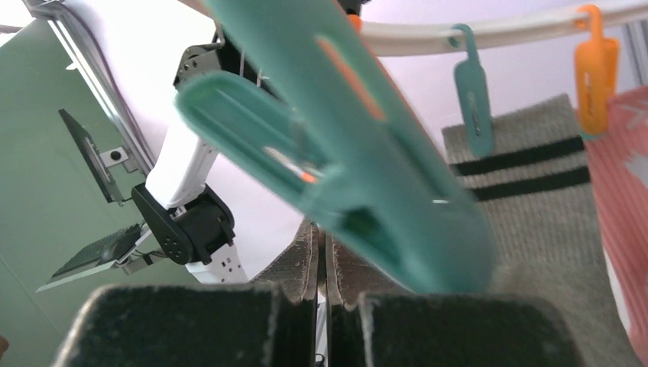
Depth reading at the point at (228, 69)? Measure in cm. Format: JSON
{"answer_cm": 29.4}
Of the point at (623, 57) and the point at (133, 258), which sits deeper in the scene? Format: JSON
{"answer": "point at (133, 258)"}
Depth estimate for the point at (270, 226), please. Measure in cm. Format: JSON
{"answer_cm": 83.9}
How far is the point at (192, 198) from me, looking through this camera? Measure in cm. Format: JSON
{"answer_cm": 47.0}
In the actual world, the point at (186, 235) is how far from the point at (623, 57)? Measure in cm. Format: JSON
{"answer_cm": 78.9}
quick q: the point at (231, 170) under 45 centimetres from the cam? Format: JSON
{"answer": false}
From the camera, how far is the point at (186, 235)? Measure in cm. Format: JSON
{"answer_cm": 44.8}
